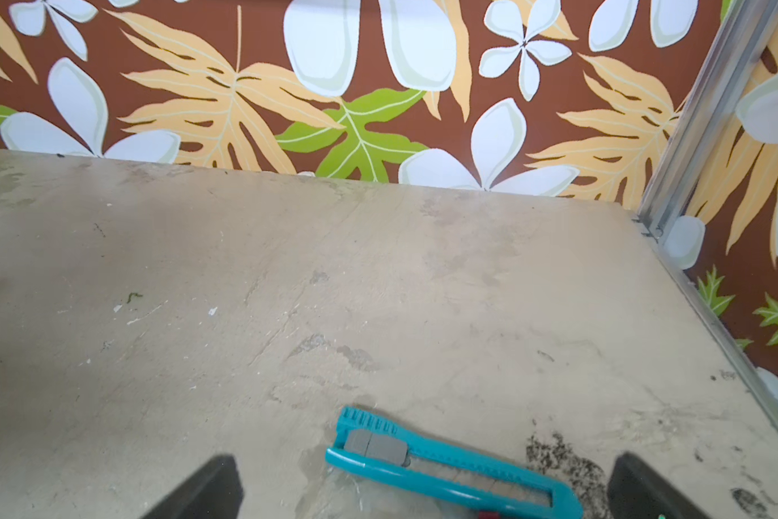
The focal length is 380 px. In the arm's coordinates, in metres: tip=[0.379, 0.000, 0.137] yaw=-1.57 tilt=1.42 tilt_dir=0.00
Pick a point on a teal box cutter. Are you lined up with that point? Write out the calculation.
Teal box cutter: at (446, 467)
Where the gripper would land if it went straight down: below the image
Error right in the image ≈ 0.021 m
Error up in the image ≈ 0.066 m
Image right, in the arm's axes = (cos(yaw), sin(yaw)) = (cos(-1.57), sin(-1.57)) = (0.001, -1.000)
Image up, in the arm's axes = (-sin(yaw), cos(yaw)) = (1.000, 0.001)
Move = error right · image right + error up · image up = 0.021 · (0.001, -1.000) + 0.066 · (1.000, 0.001) = (0.066, -0.021) m
Target = tip + move = (0.379, 0.000) + (0.066, -0.021) = (0.445, -0.021) m
Distance to move = √(0.066² + (-0.021)²) = 0.069 m
Lined up (within 0.02 m)? 0.069 ≥ 0.02, so no
